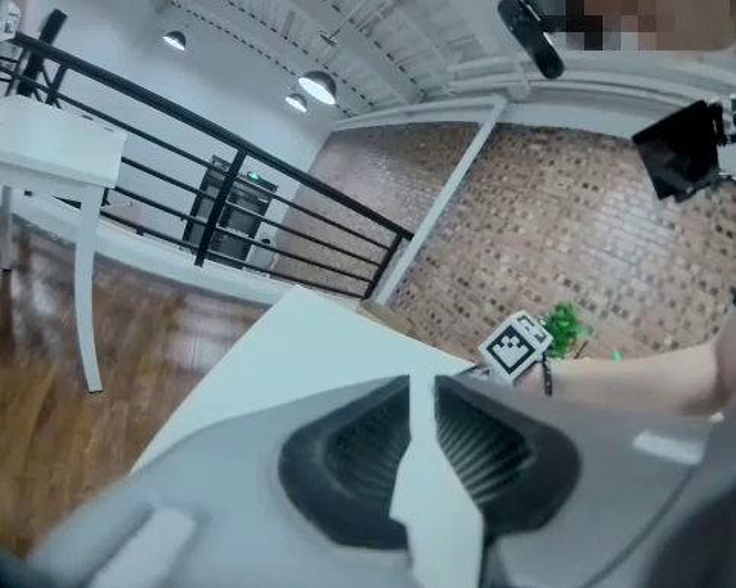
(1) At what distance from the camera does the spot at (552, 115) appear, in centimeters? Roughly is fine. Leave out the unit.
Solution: 110
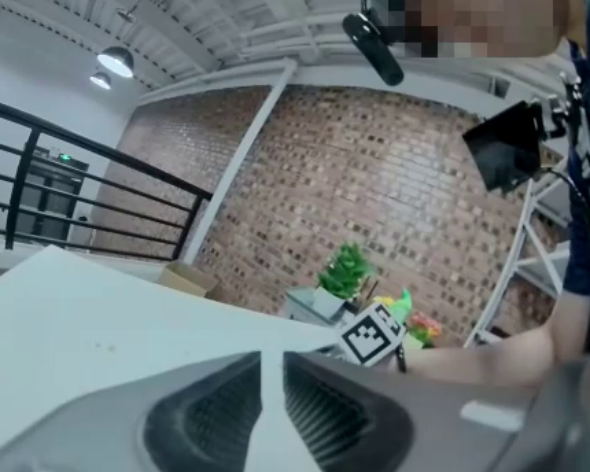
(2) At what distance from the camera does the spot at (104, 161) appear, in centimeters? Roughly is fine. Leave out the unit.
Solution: 364
